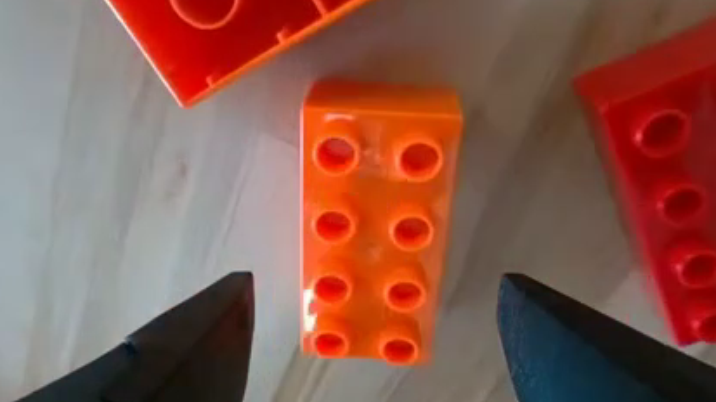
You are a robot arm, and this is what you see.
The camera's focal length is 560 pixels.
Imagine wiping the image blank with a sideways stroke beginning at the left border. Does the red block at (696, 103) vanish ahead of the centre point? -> no
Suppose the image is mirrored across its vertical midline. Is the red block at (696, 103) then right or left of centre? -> left
